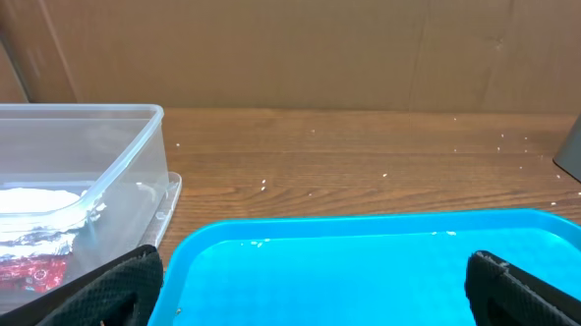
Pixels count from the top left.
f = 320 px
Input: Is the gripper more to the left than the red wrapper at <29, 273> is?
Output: no
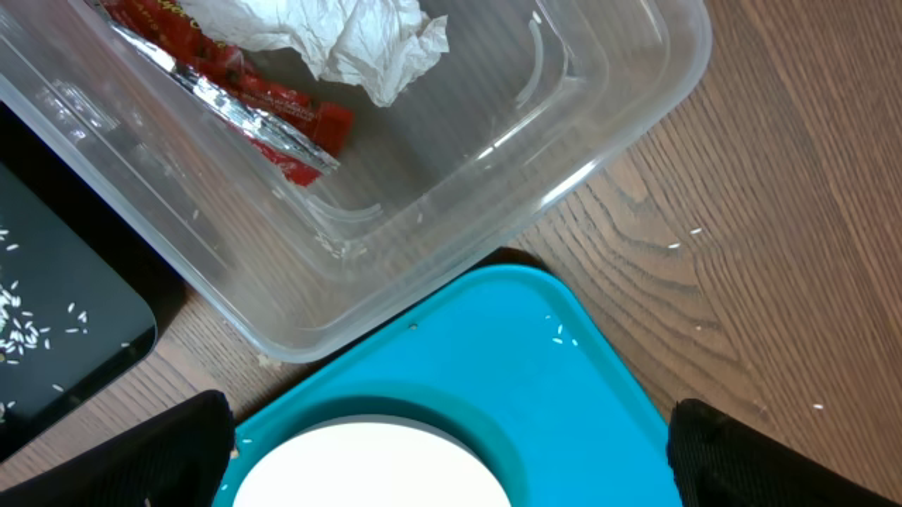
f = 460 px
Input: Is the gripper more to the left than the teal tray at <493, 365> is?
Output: yes
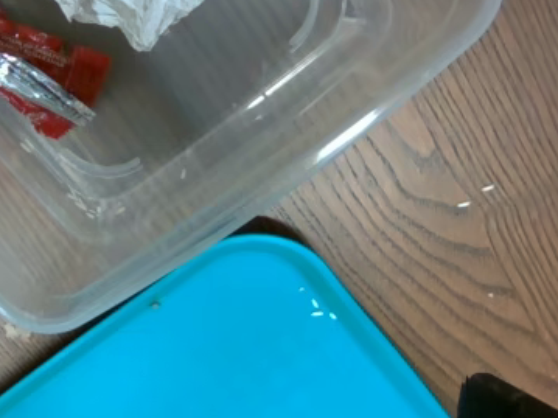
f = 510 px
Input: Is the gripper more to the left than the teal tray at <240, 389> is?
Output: yes
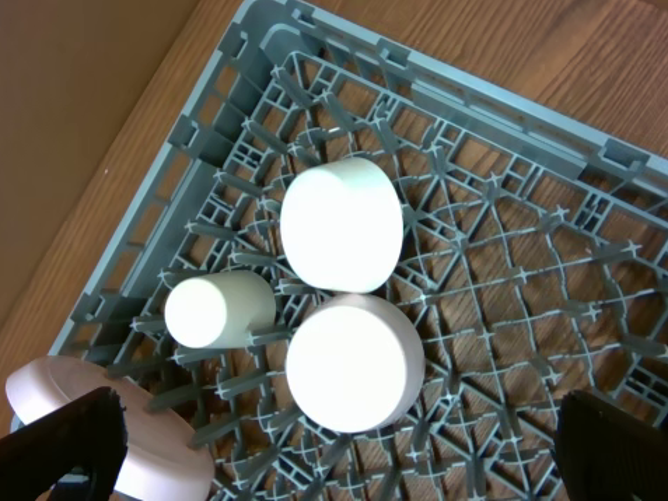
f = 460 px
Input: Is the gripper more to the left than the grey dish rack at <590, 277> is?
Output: yes
